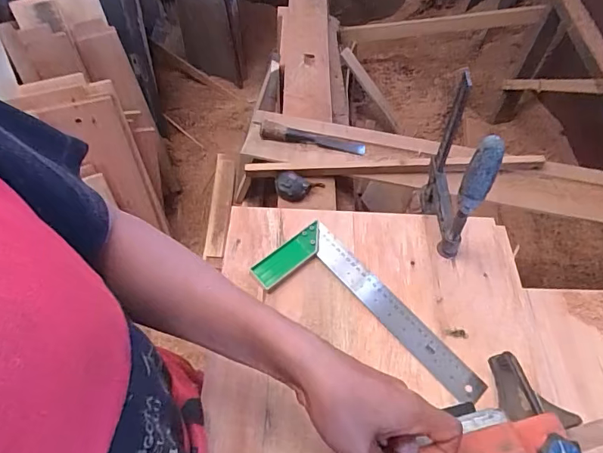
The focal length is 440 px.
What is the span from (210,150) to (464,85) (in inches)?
64.34

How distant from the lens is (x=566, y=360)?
0.633 m

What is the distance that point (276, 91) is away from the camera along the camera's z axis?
50.93 inches

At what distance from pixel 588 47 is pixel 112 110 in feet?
5.411

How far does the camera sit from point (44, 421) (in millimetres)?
220

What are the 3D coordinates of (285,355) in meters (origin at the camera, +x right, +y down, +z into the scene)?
(-0.011, 0.097, 0.348)

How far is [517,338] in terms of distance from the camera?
58.0 cm

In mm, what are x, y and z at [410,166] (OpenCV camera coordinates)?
(254, -140, 999)

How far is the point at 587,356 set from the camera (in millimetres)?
645

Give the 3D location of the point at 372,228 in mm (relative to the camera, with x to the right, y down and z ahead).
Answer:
(108, 0, 656)

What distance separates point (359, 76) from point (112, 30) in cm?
88.6

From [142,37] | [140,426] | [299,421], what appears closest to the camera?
[140,426]

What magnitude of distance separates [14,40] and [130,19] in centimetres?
37.8

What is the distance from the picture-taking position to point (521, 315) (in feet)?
1.967

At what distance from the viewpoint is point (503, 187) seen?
102.3cm

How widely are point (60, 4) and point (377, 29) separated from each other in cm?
114.8

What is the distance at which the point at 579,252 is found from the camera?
164.2 centimetres

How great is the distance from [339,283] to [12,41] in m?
1.358

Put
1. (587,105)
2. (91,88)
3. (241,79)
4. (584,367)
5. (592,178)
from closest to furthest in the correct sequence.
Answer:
(584,367), (592,178), (91,88), (587,105), (241,79)

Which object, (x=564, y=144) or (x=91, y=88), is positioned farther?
(x=564, y=144)

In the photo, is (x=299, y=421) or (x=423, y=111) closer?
(x=299, y=421)

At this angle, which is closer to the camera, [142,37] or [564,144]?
[142,37]

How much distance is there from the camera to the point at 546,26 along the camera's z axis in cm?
190.5
